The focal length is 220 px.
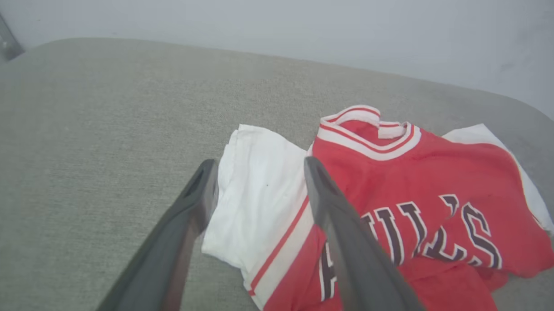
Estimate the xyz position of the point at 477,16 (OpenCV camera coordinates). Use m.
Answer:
(0.505, -0.352, 0.527)

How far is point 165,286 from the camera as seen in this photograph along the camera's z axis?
0.057 meters

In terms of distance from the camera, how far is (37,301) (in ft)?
0.440

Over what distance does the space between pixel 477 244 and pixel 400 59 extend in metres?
0.588

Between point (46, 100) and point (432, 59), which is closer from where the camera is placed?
point (46, 100)

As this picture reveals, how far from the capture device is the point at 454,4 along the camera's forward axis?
507mm

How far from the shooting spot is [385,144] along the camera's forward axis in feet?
0.768

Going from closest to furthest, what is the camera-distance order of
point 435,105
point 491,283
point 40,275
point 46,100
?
point 40,275, point 491,283, point 46,100, point 435,105

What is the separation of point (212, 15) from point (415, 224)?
575 millimetres

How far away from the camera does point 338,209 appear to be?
0.244ft

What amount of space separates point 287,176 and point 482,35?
0.731m

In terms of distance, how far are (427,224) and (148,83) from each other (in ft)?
1.107

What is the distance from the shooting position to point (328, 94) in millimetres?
335

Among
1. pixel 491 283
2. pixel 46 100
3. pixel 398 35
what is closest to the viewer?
pixel 491 283

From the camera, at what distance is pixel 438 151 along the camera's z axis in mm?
226

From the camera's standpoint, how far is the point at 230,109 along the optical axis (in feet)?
0.895

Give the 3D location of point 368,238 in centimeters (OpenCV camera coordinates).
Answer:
(2.7, 2.5, 6.7)

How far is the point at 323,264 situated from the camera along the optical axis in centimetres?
15.1

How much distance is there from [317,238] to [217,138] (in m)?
0.144

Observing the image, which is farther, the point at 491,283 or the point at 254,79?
the point at 254,79

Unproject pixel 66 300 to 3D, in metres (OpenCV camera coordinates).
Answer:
(-0.141, 0.098, 0.138)

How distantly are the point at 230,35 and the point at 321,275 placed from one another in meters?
0.568

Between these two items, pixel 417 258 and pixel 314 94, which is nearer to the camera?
pixel 417 258
